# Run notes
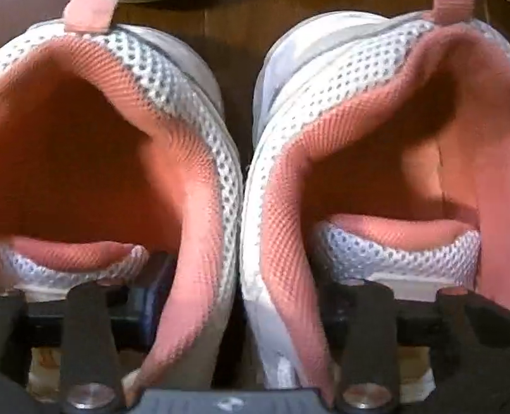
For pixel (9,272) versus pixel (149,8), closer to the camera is pixel (9,272).
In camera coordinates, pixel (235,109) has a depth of 20.3 centimetres.
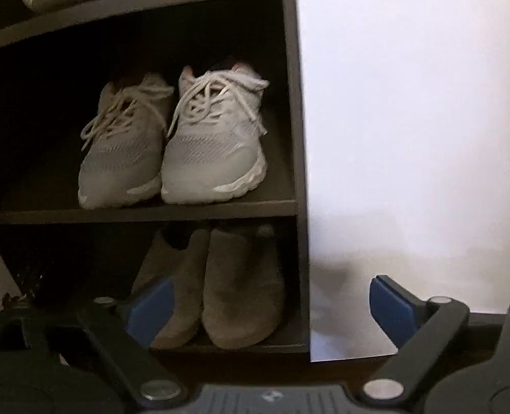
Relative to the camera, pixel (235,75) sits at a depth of 36.5 centimetres.
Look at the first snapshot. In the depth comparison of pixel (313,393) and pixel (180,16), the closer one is pixel (313,393).
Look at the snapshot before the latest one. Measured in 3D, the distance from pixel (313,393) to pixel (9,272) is 9.2 centimetres.
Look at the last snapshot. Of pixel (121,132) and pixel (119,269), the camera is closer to pixel (121,132).
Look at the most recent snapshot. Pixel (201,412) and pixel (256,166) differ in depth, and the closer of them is pixel (201,412).
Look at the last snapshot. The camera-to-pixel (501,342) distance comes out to 6.5 centimetres.
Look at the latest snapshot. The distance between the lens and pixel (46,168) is 43.5 centimetres.
